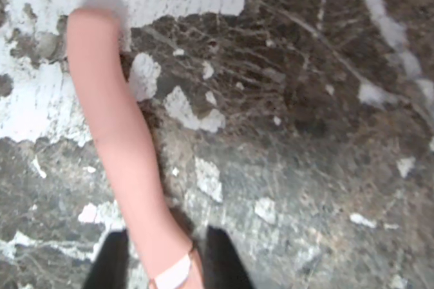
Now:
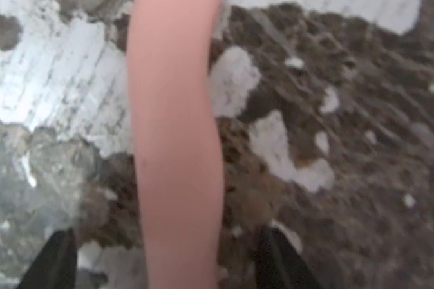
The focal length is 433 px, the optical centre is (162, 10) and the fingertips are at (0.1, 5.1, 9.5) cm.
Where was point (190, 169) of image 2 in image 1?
[129, 137]
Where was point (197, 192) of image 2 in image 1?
[137, 151]
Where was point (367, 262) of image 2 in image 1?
[263, 169]
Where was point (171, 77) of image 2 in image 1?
[100, 87]
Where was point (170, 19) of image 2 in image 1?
[89, 51]
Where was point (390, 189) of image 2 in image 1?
[262, 116]
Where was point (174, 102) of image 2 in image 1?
[107, 102]
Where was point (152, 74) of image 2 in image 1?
[89, 88]
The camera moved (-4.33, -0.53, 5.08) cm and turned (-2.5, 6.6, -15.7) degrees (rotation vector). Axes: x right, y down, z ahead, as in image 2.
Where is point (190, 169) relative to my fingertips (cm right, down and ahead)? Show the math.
Same point in image 1: (129, 137)
Lens distortion: small
With the camera's turn undone = (129, 137) rotated by (2.5, -6.6, 15.7) degrees = (48, 99)
Shift in x = 48 - 190 = -142 px
Pixels from centre = 48 - 162 = -114 px
Depth = (focal length · move right - pixels from centre · move ahead) / shift = (433 · (-4.33) - (-114) · 5.08) / (-142) = (-1874.89 - (-579.12)) / (-142) = -1295.77 / (-142) = 9.1 cm
Right of the camera ≈ 0.6 cm
Down from the camera ≈ 3.1 cm
Offset = (right, down, depth) - fingertips = (0.6, 3.1, 9.1) - (0.1, 5.1, 9.5) = (0.5, -2.0, -0.4) cm
If I closed now, would that point be between the fingertips? no
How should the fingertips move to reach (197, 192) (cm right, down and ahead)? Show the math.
Same point in image 1: (137, 151)
Lens distortion: small
With the camera's turn undone = (137, 151) rotated by (2.5, -6.6, 15.7) degrees = (53, 114)
Shift in x = 53 - 197 = -144 px
Pixels from centre = 53 - 162 = -109 px
Depth = (focal length · move right - pixels from centre · move ahead) / shift = (433 · (-4.33) - (-109) · 5.08) / (-144) = (-1874.89 - (-553.72)) / (-144) = -1321.17 / (-144) = 9.2 cm
Right of the camera ≈ 0.7 cm
Down from the camera ≈ 3.6 cm
Offset = (right, down, depth) - fingertips = (0.7, 3.6, 9.2) - (0.1, 5.1, 9.5) = (0.6, -1.5, -0.3) cm
If I closed now, would that point be between the fingertips? maybe
